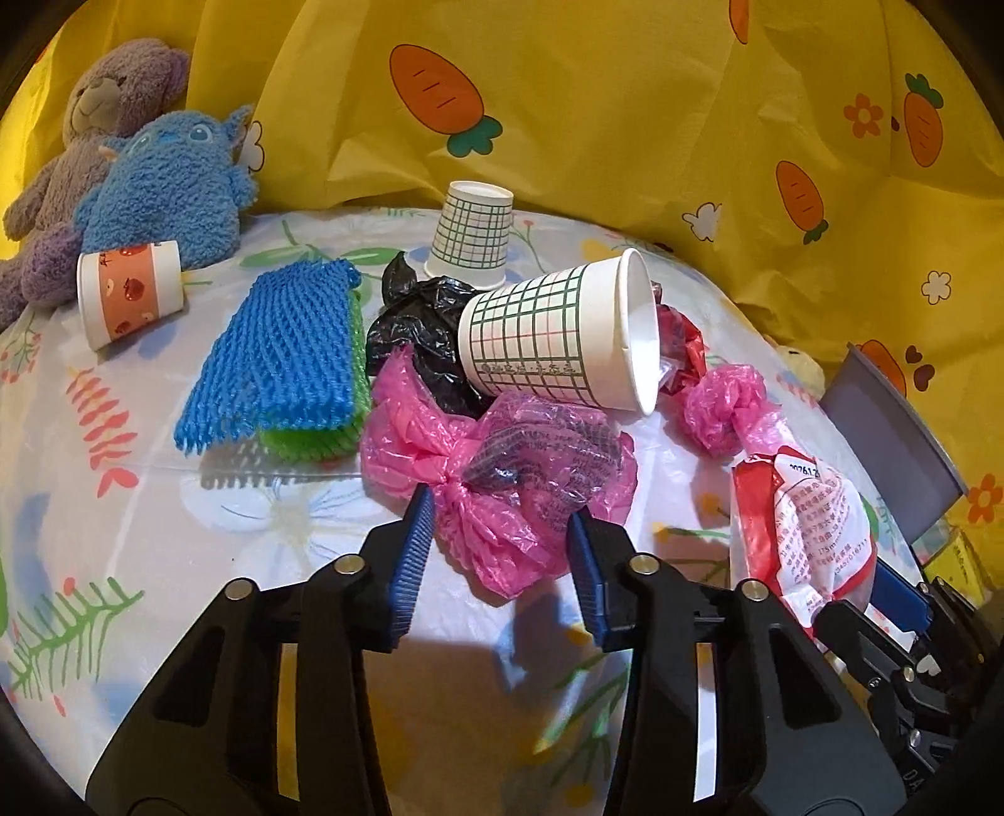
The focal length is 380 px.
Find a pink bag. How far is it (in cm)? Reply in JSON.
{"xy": [510, 474], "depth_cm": 11.5}
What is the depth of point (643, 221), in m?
0.417
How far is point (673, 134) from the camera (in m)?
0.305
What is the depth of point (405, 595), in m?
0.078
